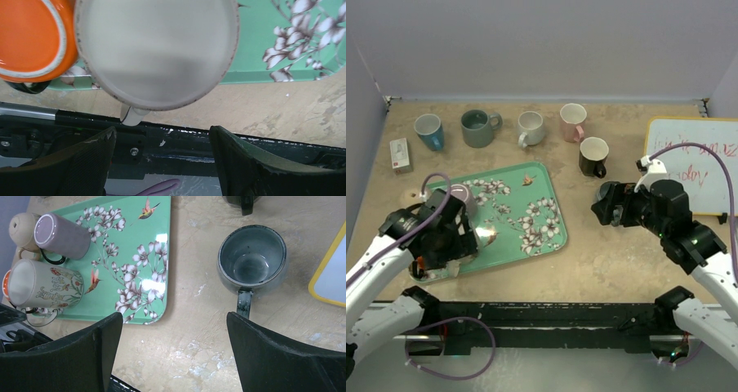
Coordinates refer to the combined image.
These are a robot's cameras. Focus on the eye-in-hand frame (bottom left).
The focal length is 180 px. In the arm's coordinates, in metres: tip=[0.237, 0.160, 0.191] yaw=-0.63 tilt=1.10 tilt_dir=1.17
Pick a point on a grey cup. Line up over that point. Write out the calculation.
Grey cup: at (251, 257)
Spot straight below the gripper: (217, 319)
Gap right in the image ≈ 0.062 m
Gap up in the image ≈ 0.100 m
Image right, in the arm's axes = (cos(yaw), sin(yaw)) = (cos(-0.63), sin(-0.63)) = (0.808, -0.589)
Image up, in the arm's axes = (-sin(yaw), cos(yaw)) = (0.589, 0.808)
Move = gap right × image right + gap up × image up = 0.062 × (0.808, -0.589) + 0.100 × (0.589, 0.808) = (0.109, 0.044) m
Goal = tip + move = (0.237, 0.160) + (0.109, 0.044) = (0.346, 0.204) m
Length of the move = √(0.109² + 0.044²) = 0.118 m
Already lined up (within 0.02 m)? 0.118 ≥ 0.02, so no
